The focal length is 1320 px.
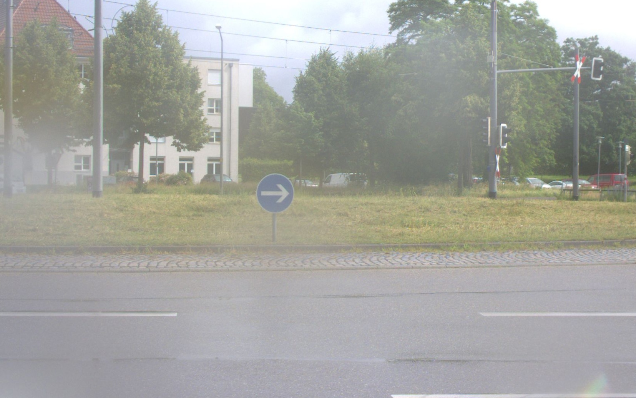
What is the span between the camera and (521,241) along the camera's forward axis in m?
20.6

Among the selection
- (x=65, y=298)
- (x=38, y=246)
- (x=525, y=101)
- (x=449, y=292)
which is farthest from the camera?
(x=525, y=101)

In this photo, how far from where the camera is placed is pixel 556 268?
60.5 feet

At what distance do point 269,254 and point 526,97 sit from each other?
58169 millimetres

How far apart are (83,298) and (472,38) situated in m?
65.9

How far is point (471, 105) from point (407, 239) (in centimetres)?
5684

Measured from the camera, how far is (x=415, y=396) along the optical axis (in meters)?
8.42

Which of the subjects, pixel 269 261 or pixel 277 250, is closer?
pixel 269 261

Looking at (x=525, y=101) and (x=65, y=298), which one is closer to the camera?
(x=65, y=298)

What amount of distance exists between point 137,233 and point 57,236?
1.36 m

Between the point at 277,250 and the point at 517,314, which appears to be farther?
the point at 277,250

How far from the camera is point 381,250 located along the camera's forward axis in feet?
64.1

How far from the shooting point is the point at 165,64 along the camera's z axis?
79.1 m

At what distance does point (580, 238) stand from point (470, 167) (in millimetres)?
57721

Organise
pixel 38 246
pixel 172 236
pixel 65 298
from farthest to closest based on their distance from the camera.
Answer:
pixel 172 236 → pixel 38 246 → pixel 65 298

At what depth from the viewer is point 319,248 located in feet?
64.0

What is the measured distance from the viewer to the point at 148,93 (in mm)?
79479

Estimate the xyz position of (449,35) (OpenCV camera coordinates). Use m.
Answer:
(7.91, -9.74, 78.99)

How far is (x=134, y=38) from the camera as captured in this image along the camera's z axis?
7986 centimetres

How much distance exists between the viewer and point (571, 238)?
21.3m

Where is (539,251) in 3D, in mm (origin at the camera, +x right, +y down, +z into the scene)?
(3381, 798, 20077)

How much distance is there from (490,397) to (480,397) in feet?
0.21

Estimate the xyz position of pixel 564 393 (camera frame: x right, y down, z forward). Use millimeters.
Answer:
(1636, 1280, 8738)
